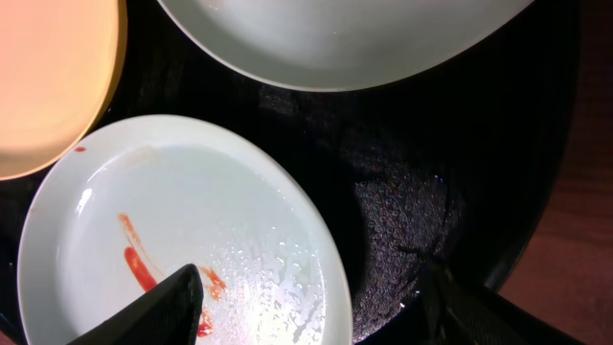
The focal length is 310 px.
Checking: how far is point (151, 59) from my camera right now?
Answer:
16.0 centimeters
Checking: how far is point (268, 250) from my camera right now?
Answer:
15.6 centimeters
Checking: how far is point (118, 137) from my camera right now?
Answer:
15.8 centimeters
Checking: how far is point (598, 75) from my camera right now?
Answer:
12.1 centimeters
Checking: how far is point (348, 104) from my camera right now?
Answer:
14.3 centimeters
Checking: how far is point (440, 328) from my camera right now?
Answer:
8.3 centimeters
